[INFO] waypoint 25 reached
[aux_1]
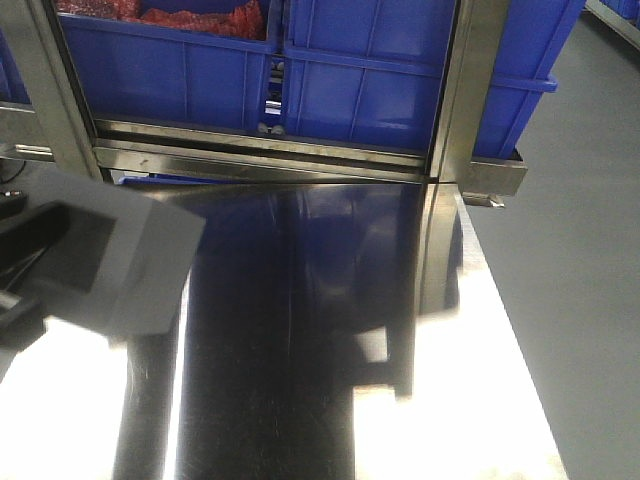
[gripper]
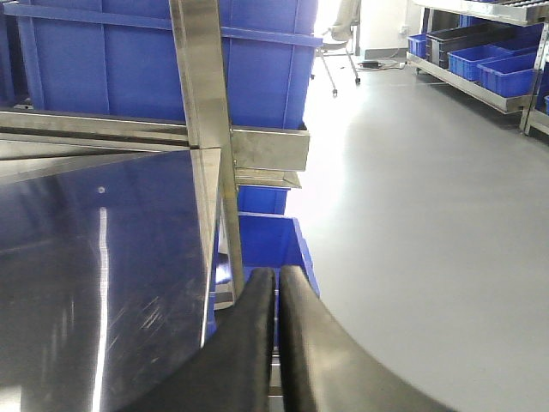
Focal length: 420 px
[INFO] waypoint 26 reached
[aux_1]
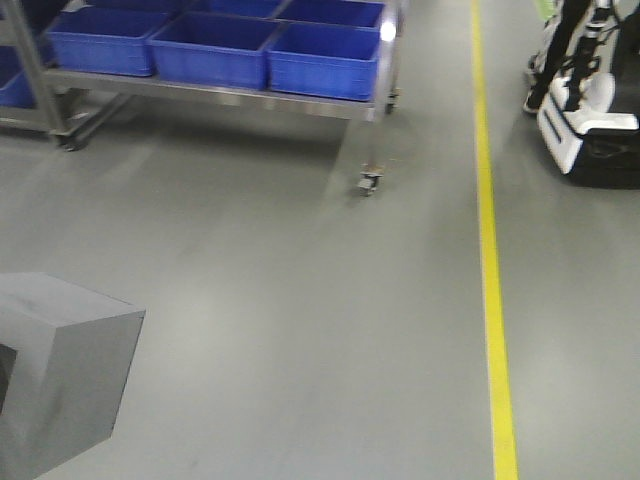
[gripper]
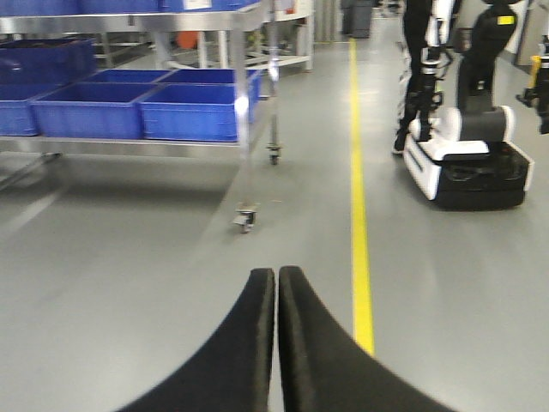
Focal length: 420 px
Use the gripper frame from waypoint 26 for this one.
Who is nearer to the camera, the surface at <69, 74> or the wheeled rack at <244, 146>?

the wheeled rack at <244, 146>

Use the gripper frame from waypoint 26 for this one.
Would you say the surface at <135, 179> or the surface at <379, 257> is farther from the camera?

the surface at <135, 179>

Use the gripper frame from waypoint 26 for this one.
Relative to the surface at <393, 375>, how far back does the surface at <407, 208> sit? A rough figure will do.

around 1.9 m

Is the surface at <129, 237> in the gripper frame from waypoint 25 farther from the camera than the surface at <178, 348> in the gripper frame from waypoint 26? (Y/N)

N

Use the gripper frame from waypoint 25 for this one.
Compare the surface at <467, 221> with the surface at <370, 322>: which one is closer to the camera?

the surface at <370, 322>

